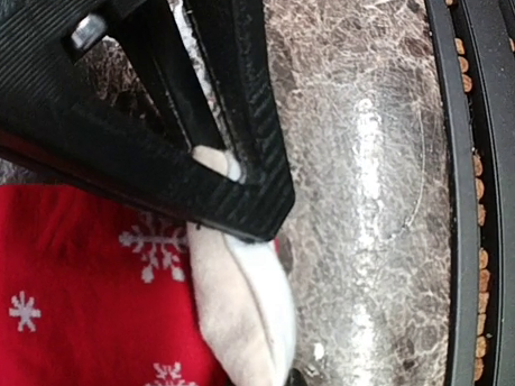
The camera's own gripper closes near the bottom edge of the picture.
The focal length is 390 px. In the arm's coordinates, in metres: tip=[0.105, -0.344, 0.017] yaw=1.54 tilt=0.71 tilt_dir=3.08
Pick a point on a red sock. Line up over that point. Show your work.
Red sock: pixel (53, 323)
Spot straight below the gripper: (265, 382)
Gap right in the image ~ -0.062 m
Gap up in the image ~ 0.012 m
Image right, in the arm's axes = (cos(yaw), sin(yaw)) = (cos(1.54), sin(1.54)) = (0.031, 1.000)
Image up, in the arm's axes = (-sin(yaw), cos(yaw)) = (-1.000, 0.031)
Move = gap right * image right + gap up * image up = -0.062 * (0.031, 1.000) + 0.012 * (-1.000, 0.031) = (-0.014, -0.062) m
Goal = tip + move = (0.105, -0.344) + (-0.014, -0.062) = (0.091, -0.406) m
Length of the move = sqrt((-0.014)**2 + (-0.062)**2) = 0.064 m
Lined up already (within 0.02 m)? 0.064 >= 0.02, so no
